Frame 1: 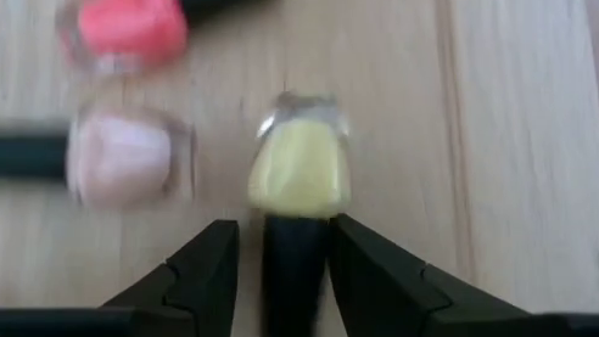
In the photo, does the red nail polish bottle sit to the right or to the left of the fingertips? left
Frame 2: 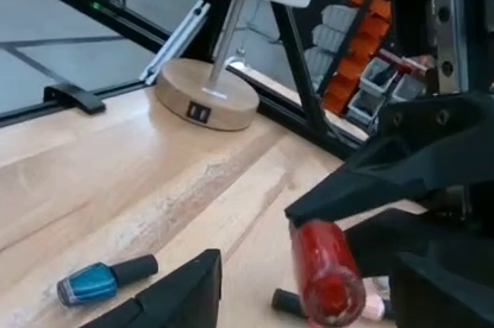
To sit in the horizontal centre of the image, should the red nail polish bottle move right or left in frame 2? left
